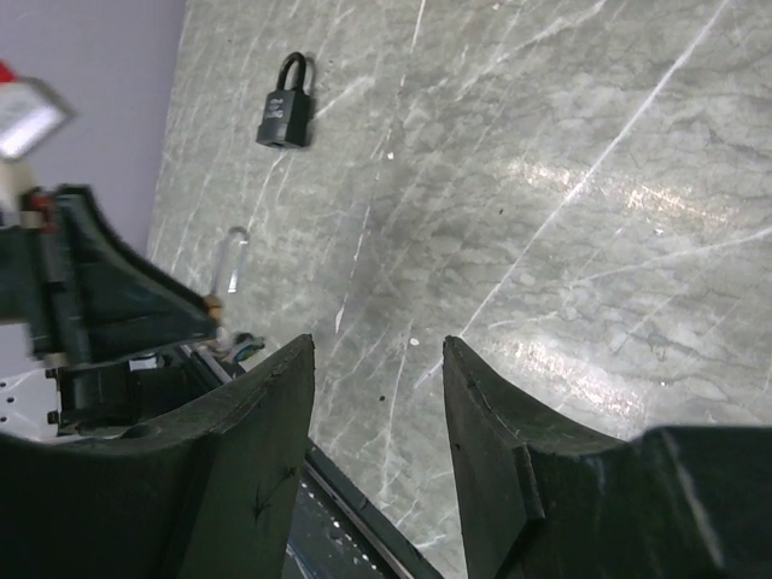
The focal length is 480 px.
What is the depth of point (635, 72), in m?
0.239
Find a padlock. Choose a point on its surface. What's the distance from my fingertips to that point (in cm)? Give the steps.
Where the fingertips would meet: pixel (377, 345), depth ≈ 14.9 cm
Padlock: pixel (282, 129), depth ≈ 43.2 cm
Forward = object depth - fingertip depth = 43.2 - 14.9 = 28.3 cm
Right of the fingertips ≈ -9.7 cm
Down from the fingertips ≈ -16.2 cm
Total distance = sqrt(forward^2 + right^2 + down^2) = sqrt(28.3^2 + (-9.7)^2 + (-16.2)^2) = 34.0 cm
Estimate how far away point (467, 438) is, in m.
0.098
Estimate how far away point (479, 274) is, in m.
0.302
